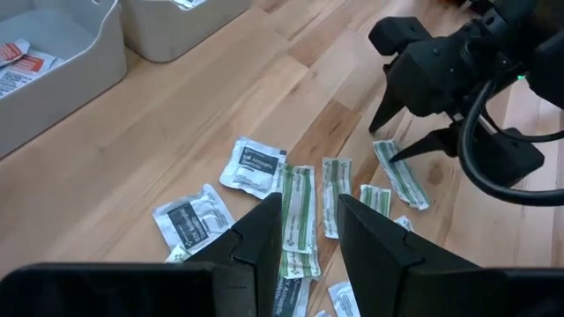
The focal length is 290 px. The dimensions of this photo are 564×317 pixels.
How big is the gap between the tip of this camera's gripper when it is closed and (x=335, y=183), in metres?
0.19

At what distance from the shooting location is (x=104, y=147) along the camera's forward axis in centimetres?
24.9

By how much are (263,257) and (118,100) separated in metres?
0.27

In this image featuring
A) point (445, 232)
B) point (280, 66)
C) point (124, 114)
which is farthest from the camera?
point (280, 66)

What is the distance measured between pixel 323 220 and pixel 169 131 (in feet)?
0.56

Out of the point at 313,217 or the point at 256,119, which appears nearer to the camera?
the point at 313,217

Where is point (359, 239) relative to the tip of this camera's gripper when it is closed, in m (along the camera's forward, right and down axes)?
(-0.029, 0.011, 0.003)

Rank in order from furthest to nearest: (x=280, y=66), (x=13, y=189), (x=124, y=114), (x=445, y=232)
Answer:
(x=280, y=66) → (x=445, y=232) → (x=124, y=114) → (x=13, y=189)

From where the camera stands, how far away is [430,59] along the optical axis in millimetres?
213

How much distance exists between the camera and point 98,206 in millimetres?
227

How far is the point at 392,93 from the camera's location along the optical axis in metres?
0.29

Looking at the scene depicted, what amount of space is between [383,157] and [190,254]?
0.738ft

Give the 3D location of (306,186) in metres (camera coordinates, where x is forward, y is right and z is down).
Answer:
(0.279, 0.022, 0.025)

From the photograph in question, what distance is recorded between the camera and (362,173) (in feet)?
1.01

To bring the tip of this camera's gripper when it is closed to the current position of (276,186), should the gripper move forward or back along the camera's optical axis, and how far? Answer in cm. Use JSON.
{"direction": "forward", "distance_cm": 16.1}

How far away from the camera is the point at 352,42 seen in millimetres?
403

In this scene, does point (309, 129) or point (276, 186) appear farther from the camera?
point (309, 129)

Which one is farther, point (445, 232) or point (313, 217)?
point (445, 232)

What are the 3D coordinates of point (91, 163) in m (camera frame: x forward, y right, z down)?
(0.241, -0.164, 0.002)

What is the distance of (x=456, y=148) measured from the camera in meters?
0.25

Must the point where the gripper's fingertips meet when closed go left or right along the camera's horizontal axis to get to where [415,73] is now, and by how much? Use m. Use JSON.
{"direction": "right", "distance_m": 0.088}

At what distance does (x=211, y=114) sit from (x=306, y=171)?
0.11 meters

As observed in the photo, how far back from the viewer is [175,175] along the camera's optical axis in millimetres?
254

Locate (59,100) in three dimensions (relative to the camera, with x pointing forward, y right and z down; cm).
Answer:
(23.3, -18.5, -5.0)

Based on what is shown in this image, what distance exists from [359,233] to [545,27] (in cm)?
20.8

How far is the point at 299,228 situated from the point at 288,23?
0.920 feet

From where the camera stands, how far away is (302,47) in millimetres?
372
